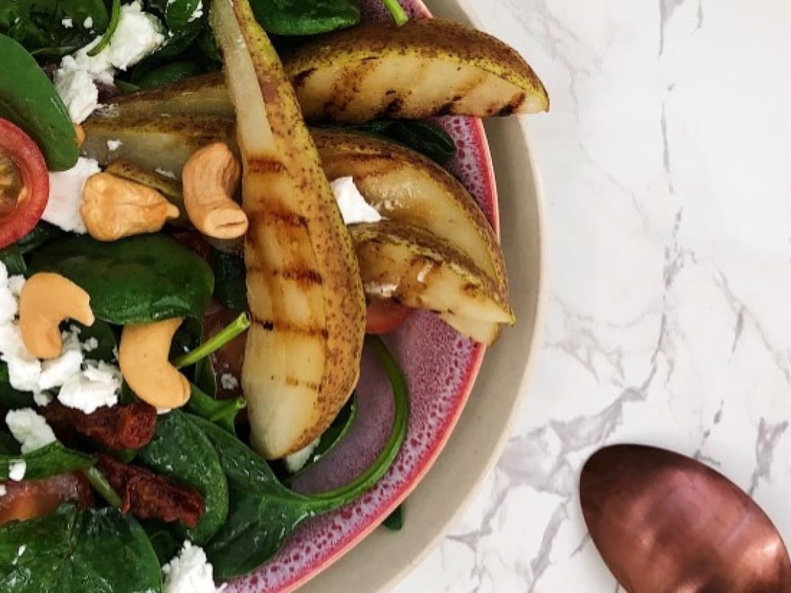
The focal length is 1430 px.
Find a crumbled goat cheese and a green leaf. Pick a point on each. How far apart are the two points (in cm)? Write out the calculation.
Crumbled goat cheese: at (108, 60), depth ≈ 32.5 cm
Green leaf: at (133, 276), depth ≈ 31.1 cm
Difference in the image plane ≈ 4.9 cm
Depth difference = 32.5 - 31.1 = 1.4 cm
Distance = √(difference in the image plane² + depth difference²) = √(4.9² + 1.4²) = 5.1 cm
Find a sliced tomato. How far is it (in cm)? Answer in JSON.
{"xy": [13, 510], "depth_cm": 32.5}
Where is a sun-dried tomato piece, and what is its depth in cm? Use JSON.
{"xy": [106, 424], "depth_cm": 31.5}
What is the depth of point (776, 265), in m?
0.387
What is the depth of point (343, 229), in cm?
30.0
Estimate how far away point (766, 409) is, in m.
0.387
